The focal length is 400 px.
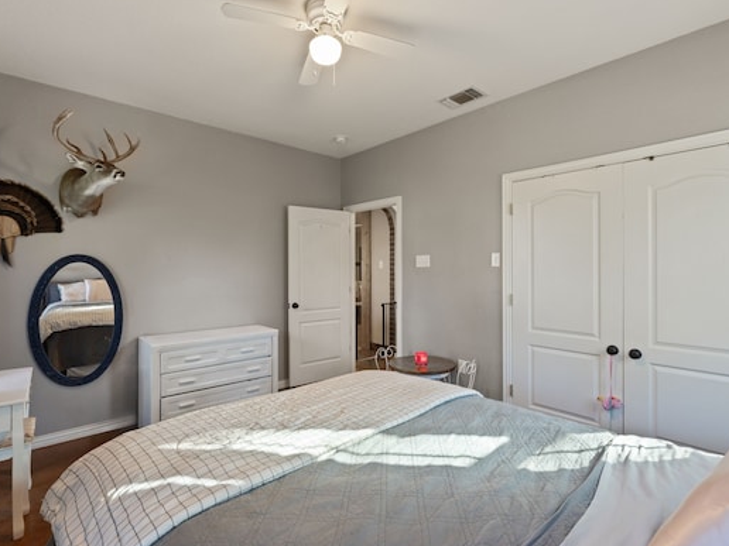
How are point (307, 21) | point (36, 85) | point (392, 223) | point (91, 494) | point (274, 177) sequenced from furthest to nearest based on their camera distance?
point (392, 223), point (274, 177), point (36, 85), point (307, 21), point (91, 494)

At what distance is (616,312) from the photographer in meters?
2.59

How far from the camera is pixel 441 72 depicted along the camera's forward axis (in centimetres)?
271

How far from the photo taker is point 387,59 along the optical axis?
8.30 feet

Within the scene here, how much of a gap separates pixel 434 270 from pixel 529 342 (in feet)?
3.47

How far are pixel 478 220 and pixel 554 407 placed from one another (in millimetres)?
1528

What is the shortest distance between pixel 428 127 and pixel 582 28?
5.30 ft

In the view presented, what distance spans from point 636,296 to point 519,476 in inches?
72.4

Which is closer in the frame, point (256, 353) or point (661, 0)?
point (661, 0)

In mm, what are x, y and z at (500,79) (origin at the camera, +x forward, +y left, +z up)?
(2820, -958, 1359)

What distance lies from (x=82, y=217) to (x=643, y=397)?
408cm

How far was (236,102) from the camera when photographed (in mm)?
3162

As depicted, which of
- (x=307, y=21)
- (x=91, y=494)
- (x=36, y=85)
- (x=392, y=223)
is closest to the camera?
(x=91, y=494)

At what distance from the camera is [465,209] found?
3448mm

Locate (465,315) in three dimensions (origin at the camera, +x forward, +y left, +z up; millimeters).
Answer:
(3455, -868, -362)

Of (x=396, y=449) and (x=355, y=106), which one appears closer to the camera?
(x=396, y=449)

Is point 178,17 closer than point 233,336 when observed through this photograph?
Yes

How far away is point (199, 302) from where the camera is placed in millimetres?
3633

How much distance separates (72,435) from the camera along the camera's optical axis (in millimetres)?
3033

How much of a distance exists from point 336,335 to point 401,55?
294 centimetres

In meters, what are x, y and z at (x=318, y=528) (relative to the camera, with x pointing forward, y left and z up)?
(0.95, 0.11, -0.60)

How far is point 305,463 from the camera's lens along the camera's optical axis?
126 cm

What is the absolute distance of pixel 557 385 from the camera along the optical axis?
113 inches
